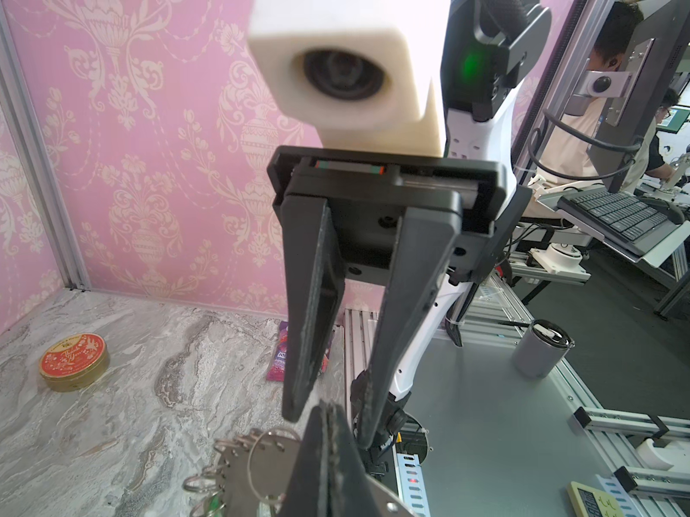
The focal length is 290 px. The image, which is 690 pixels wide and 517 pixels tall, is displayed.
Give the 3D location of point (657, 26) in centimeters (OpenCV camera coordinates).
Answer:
(45.7, -31.9, 44.8)

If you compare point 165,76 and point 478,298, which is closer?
point 165,76

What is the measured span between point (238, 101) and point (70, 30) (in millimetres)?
310

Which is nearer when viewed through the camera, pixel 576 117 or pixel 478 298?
pixel 576 117

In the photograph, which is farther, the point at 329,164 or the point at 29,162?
the point at 29,162

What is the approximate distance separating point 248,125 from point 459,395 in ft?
2.294

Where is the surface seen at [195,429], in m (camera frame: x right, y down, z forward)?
(-0.262, 0.279, 0.497)

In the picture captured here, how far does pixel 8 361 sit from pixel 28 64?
53.3 cm

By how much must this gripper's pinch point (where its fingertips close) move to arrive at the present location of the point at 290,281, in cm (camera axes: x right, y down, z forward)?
(-1.5, -4.1, 1.8)

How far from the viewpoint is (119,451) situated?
17.67 inches

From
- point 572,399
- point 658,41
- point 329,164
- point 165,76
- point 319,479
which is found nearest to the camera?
point 319,479

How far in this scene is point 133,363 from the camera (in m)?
0.569

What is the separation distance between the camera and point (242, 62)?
52.6 centimetres

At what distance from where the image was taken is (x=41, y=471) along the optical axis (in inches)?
16.09

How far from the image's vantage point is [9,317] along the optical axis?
23.34 inches

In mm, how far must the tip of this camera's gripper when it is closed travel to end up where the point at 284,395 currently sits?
20

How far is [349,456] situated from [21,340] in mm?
836

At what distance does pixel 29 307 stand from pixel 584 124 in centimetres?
125.8

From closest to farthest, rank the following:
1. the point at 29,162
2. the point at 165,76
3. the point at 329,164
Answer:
the point at 329,164 → the point at 165,76 → the point at 29,162

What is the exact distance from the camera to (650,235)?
0.545 metres

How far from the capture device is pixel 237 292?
787 mm

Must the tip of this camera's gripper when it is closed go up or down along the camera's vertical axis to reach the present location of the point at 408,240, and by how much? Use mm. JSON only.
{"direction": "up", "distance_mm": 56}

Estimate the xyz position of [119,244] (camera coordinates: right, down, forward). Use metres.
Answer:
(-0.574, -0.034, 0.706)

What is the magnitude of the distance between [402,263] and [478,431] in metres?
0.631

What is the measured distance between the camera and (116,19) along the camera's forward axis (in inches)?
19.19

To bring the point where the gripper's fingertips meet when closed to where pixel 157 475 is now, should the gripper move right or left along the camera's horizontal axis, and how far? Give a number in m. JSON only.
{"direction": "left", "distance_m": 0.283}

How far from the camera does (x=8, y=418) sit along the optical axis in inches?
17.82
